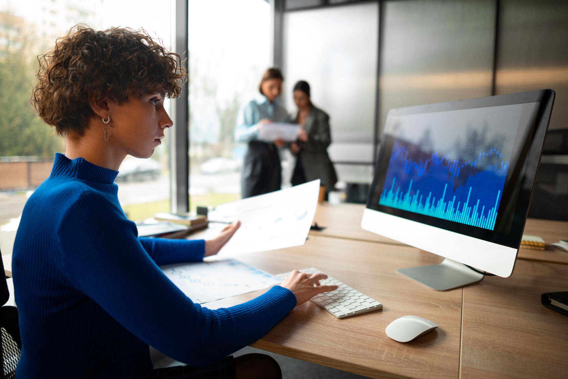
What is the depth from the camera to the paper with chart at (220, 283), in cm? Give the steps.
Edge pixels: (160, 267), (281, 281)
True span parallel to the image plane ~ 32.4 cm
Span in pixels = sqrt((281 - 160)**2 + (281 - 267)**2) = 122 px
Focal length ~ 350 px
Distance from the camera = focal length * true span / span in pixels = 350 * 32.4 / 122 = 93.0 cm
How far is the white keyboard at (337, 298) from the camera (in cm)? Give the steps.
Edge pixels: (301, 269), (377, 310)
True span parallel to the image plane ~ 19.2 cm
Span in pixels = sqrt((377 - 301)**2 + (310 - 269)**2) = 86 px
Distance from the camera = focal length * true span / span in pixels = 350 * 19.2 / 86 = 78.1 cm
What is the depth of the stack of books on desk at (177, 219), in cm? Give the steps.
Edge pixels: (154, 218), (206, 218)
True span parallel to the image plane ~ 22.7 cm
Span in pixels = 206 - 154 = 52 px
Distance from the camera = focal length * true span / span in pixels = 350 * 22.7 / 52 = 152.8 cm
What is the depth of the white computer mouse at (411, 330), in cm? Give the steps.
Edge pixels: (385, 331), (437, 325)
True span parallel to the image plane ~ 9.8 cm
Span in pixels = sqrt((437 - 385)**2 + (331 - 325)**2) = 52 px
Distance from the camera = focal length * true span / span in pixels = 350 * 9.8 / 52 = 66.0 cm
